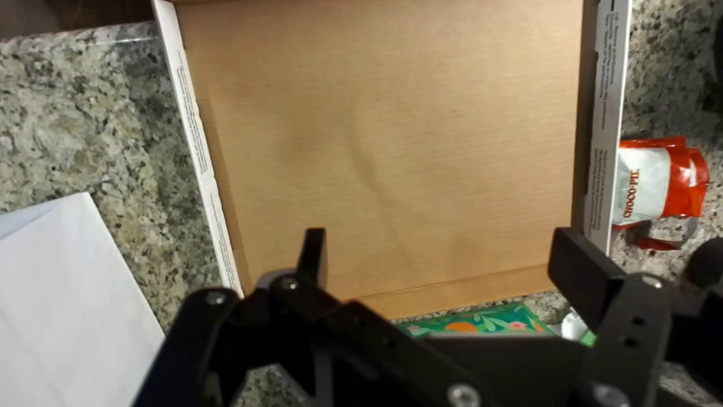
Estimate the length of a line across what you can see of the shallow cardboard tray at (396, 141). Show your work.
True size ≈ 41.1 cm
Edge pixels: (193, 158), (614, 158)
Apparent size = 614 − 193 = 421 px
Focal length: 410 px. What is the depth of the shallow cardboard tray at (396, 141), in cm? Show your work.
Distance = focal length × true size / apparent size = 410 × 41.1 / 421 = 40.0 cm
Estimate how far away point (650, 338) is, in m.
0.09
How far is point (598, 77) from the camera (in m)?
0.41
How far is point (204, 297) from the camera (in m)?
0.11
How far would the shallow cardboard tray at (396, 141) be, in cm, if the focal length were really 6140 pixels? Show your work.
Distance = focal length × true size / apparent size = 6140 × 41.1 / 421 = 599.4 cm
